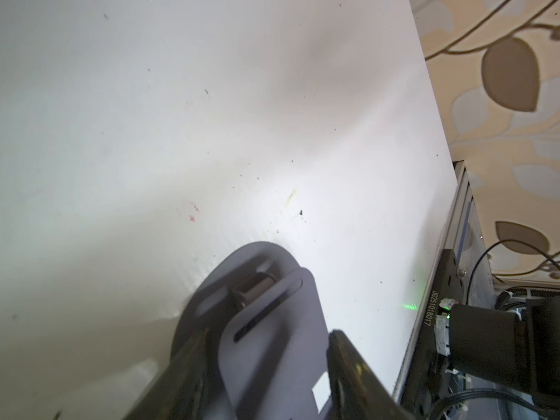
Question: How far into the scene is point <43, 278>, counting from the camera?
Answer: about 6.8cm

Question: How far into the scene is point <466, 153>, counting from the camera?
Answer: about 44.4cm

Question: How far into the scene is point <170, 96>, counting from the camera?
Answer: about 9.7cm

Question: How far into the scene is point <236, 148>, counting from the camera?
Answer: about 11.6cm

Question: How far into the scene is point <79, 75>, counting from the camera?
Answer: about 7.7cm

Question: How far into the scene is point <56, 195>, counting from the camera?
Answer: about 7.1cm

